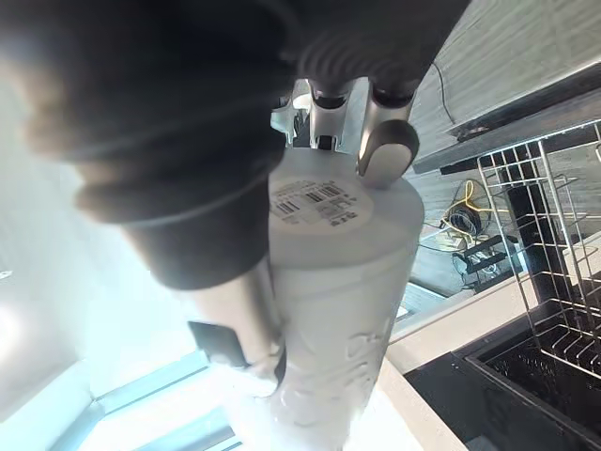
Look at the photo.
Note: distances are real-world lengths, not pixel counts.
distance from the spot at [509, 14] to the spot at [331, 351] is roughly 103 centimetres
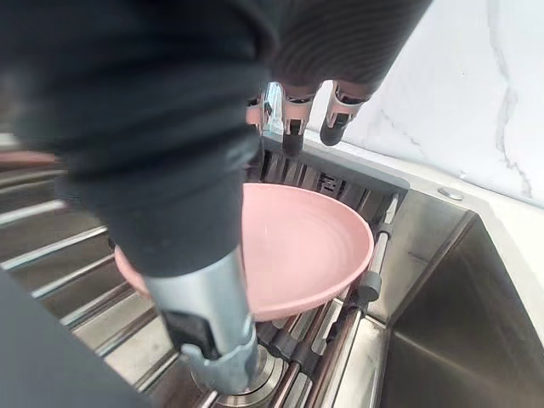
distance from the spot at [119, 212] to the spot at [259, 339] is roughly 16 centimetres
